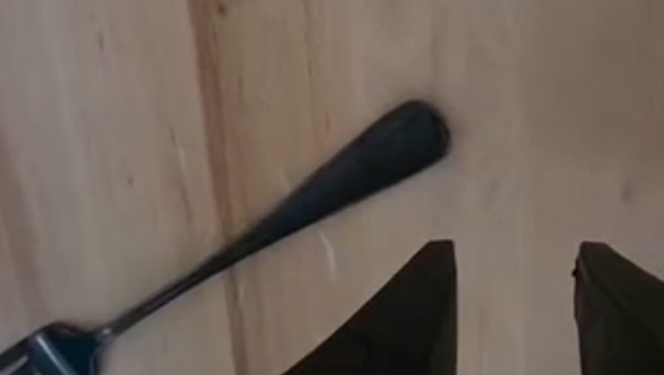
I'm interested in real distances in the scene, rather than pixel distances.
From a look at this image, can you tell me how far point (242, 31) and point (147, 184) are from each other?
0.057m

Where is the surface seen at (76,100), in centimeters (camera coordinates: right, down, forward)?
(-7.5, -2.7, 22.6)

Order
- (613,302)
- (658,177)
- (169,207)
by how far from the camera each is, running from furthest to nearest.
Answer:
(169,207) > (658,177) > (613,302)

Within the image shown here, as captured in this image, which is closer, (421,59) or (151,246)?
(421,59)

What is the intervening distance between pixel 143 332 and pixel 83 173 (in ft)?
0.178

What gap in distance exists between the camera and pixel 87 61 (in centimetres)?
22.2

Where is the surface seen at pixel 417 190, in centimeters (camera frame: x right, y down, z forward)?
(2.5, 0.1, 19.9)

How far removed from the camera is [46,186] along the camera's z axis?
0.238 metres

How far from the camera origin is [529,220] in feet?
0.626

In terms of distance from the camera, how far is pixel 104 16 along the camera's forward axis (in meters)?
0.216

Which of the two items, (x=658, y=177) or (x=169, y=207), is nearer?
(x=658, y=177)

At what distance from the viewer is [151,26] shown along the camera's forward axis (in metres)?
0.212

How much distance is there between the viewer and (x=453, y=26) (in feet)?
0.603

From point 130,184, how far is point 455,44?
0.359 ft

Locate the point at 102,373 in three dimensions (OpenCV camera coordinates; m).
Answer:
(-0.074, 0.061, 0.251)

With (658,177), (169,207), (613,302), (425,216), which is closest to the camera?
(613,302)

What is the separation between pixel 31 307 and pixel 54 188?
43mm

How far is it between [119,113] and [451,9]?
10.5 cm

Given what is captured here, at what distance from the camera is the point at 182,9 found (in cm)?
20.7

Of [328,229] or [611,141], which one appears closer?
[611,141]

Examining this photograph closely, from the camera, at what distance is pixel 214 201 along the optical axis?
22.0cm

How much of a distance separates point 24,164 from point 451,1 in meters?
0.144

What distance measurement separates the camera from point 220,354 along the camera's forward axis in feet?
0.769
